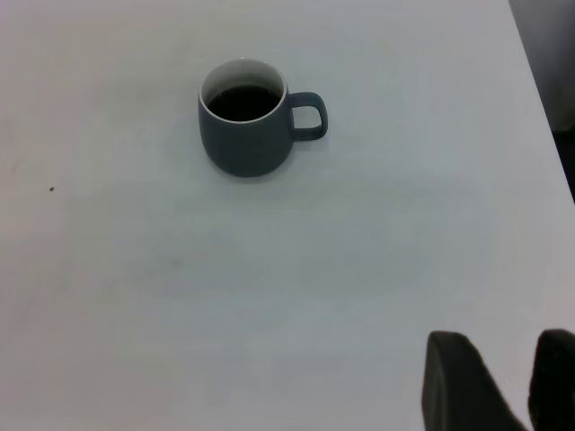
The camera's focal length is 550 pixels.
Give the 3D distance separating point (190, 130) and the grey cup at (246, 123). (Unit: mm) 122 millimetres.
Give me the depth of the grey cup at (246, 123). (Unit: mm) 494 millimetres.
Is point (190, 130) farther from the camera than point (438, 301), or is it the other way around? Point (190, 130).
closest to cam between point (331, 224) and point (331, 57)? Point (331, 224).
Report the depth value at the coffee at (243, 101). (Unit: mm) 569 millimetres.
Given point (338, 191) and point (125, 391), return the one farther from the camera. Point (338, 191).
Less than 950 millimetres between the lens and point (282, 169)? Yes.
